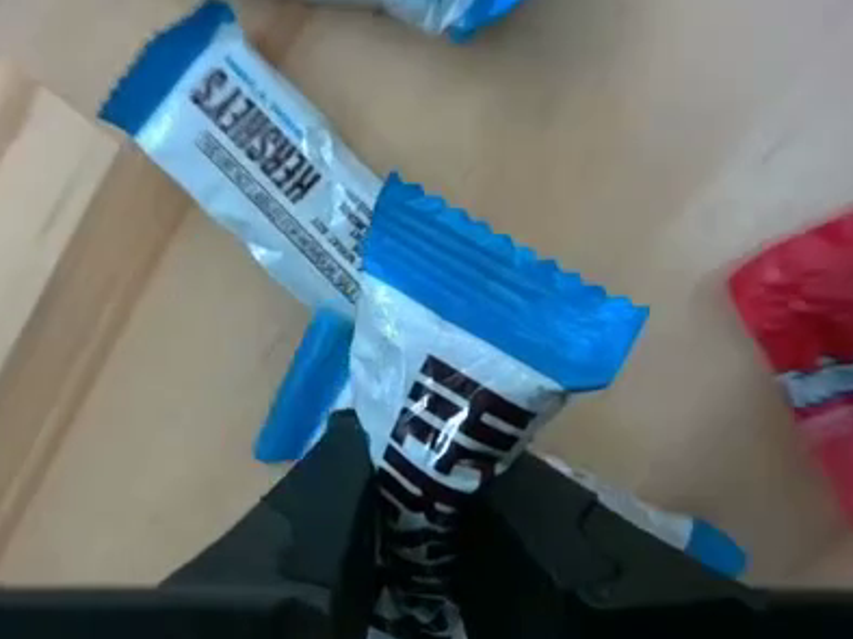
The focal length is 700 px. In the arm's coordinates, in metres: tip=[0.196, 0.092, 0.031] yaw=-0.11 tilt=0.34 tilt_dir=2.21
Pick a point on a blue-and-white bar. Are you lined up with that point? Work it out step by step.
Blue-and-white bar: pixel (451, 414)
Spot straight below the gripper: (408, 441)
Error right in the image ≈ 0.009 m
Error up in the image ≈ 0.011 m
Image right, in the arm's axes = (cos(yaw), sin(yaw)) = (cos(-0.11), sin(-0.11)) = (0.994, -0.110)
Image up, in the arm's axes = (-sin(yaw), cos(yaw)) = (0.110, 0.994)
Move = error right · image right + error up · image up = 0.009 · (0.994, -0.110) + 0.011 · (0.110, 0.994) = (0.010, 0.010) m
Target = tip + move = (0.196, 0.092) + (0.010, 0.010) = (0.206, 0.102) m
Length of the move = √(0.010² + 0.010²) = 0.014 m
Lined up (within 0.02 m)? 0.014 < 0.02, so yes
